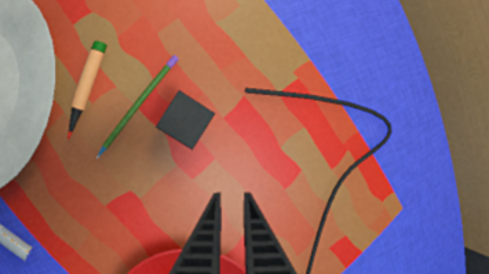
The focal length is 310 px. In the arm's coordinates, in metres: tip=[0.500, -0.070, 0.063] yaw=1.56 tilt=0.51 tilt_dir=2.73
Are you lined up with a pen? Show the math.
Pen: pixel (138, 103)
Going straight down, the gripper lands at: (198, 164)
Offset right in the image ~ -0.059 m
Offset up in the image ~ 0.062 m
Image right, in the arm's axes = (cos(yaw), sin(yaw)) = (cos(1.56), sin(1.56)) = (0.011, 1.000)
Image up, in the arm's axes = (-sin(yaw), cos(yaw)) = (-1.000, 0.011)
Move = offset right * image right + offset up * image up = -0.059 * (0.011, 1.000) + 0.062 * (-1.000, 0.011) = (-0.063, -0.058) m
New position = tip + move = (0.500, -0.070) + (-0.063, -0.058) = (0.437, -0.128) m
Length of the move = sqrt((-0.063)**2 + (-0.058)**2) = 0.086 m
Lined up (within 0.02 m)? 0.086 >= 0.02, so no
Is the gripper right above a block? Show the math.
Block: pixel (185, 120)
Going straight down, the gripper lands at: (198, 164)
Offset right in the image ~ -0.015 m
Offset up in the image ~ 0.045 m
Image right, in the arm's axes = (cos(yaw), sin(yaw)) = (cos(1.56), sin(1.56)) = (0.011, 1.000)
Image up, in the arm's axes = (-sin(yaw), cos(yaw)) = (-1.000, 0.011)
Move = offset right * image right + offset up * image up = -0.015 * (0.011, 1.000) + 0.045 * (-1.000, 0.011) = (-0.045, -0.015) m
New position = tip + move = (0.500, -0.070) + (-0.045, -0.015) = (0.455, -0.085) m
Length of the move = sqrt((-0.045)**2 + (-0.015)**2) = 0.047 m
Lined up (within 0.02 m)? 0.047 >= 0.02, so no
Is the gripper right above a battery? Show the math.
Battery: pixel (6, 237)
Going straight down, the gripper lands at: (198, 164)
Offset right in the image ~ -0.215 m
Offset up in the image ~ -0.072 m
Image right, in the arm's axes = (cos(yaw), sin(yaw)) = (cos(1.56), sin(1.56)) = (0.011, 1.000)
Image up, in the arm's axes = (-sin(yaw), cos(yaw)) = (-1.000, 0.011)
Move = offset right * image right + offset up * image up = -0.215 * (0.011, 1.000) + (-0.072) * (-1.000, 0.011) = (0.070, -0.216) m
New position = tip + move = (0.500, -0.070) + (0.070, -0.216) = (0.570, -0.286) m
Length of the move = sqrt(0.070**2 + (-0.216)**2) = 0.227 m
Lined up (within 0.02 m)? 0.227 >= 0.02, so no
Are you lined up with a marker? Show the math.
Marker: pixel (86, 83)
Going straight down, the gripper lands at: (198, 164)
Offset right in the image ~ -0.111 m
Offset up in the image ~ 0.084 m
Image right, in the arm's axes = (cos(yaw), sin(yaw)) = (cos(1.56), sin(1.56)) = (0.011, 1.000)
Image up, in the arm's axes = (-sin(yaw), cos(yaw)) = (-1.000, 0.011)
Move = offset right * image right + offset up * image up = -0.111 * (0.011, 1.000) + 0.084 * (-1.000, 0.011) = (-0.085, -0.110) m
New position = tip + move = (0.500, -0.070) + (-0.085, -0.110) = (0.415, -0.180) m
Length of the move = sqrt((-0.085)**2 + (-0.110)**2) = 0.139 m
Lined up (within 0.02 m)? 0.139 >= 0.02, so no
